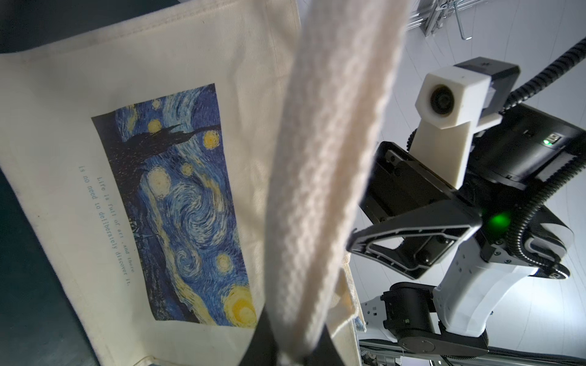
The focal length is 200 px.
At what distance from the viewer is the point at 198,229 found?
193 mm

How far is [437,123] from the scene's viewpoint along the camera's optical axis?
0.483 feet

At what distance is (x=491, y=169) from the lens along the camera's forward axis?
0.574 feet

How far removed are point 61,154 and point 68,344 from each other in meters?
0.18

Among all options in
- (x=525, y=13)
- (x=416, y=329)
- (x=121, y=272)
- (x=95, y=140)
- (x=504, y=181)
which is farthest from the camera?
(x=525, y=13)

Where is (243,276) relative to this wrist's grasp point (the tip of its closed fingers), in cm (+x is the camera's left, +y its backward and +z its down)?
(4.4, -9.6, 3.3)

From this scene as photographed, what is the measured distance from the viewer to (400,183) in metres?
0.18

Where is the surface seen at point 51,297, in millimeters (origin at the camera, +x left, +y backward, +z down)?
(238, -203, 109)

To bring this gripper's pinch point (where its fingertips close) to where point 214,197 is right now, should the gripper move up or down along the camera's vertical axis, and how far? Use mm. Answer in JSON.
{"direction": "up", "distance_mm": 36}

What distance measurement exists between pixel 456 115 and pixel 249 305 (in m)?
0.22

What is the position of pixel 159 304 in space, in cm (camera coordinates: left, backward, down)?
(14.0, -21.9, 12.4)

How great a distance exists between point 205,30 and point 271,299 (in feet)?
0.59

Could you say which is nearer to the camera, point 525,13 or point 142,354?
point 142,354

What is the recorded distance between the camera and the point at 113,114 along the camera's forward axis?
19.0 centimetres

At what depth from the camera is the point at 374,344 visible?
15.69 inches

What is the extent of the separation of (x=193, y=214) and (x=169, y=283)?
0.08 meters

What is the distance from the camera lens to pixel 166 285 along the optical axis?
0.21 meters

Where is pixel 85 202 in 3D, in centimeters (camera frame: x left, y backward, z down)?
(20.8, -20.7, 2.1)

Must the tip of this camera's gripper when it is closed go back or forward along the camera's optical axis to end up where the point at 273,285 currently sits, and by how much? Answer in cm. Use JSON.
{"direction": "back", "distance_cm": 2.3}

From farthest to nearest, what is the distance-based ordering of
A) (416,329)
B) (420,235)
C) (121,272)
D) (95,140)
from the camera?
(416,329) → (121,272) → (95,140) → (420,235)

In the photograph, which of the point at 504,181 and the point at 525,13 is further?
the point at 525,13

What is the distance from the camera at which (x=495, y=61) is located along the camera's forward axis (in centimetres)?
14.5

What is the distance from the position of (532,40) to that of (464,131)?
2.535 ft

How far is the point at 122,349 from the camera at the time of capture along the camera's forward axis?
0.740ft

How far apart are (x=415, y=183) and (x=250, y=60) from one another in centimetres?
16.1

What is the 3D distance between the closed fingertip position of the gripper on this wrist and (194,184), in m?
0.14

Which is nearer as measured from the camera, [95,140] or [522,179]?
[522,179]
